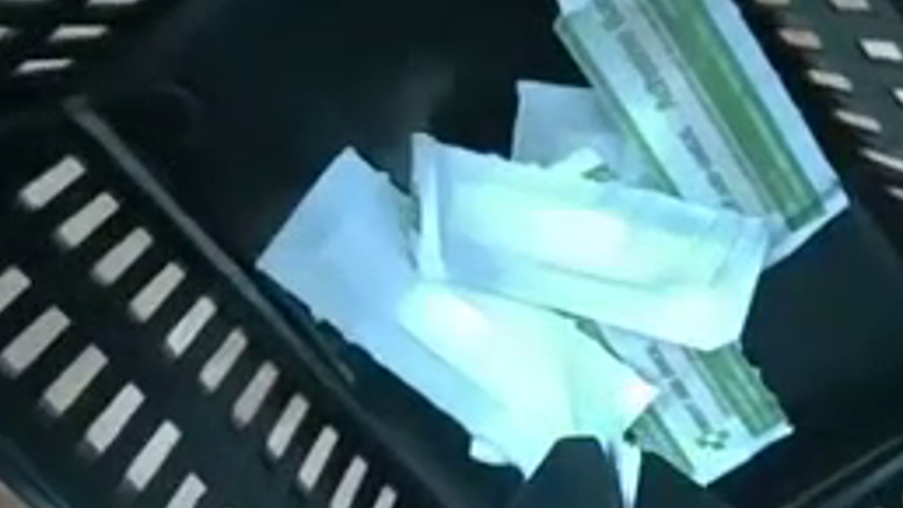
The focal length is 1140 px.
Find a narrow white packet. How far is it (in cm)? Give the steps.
Pixel: (617, 254)
Edge pixels: (416, 202), (755, 291)
Span in the image = √((755 - 416)² + (291 - 202)²) = 350 px
True span ≈ 5.1 cm
Distance from the camera = focal length · true span / span in the image = 1140 · 5.1 / 350 = 16.6 cm
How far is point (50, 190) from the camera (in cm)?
15.4
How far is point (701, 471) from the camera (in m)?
0.181
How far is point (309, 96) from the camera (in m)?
0.164
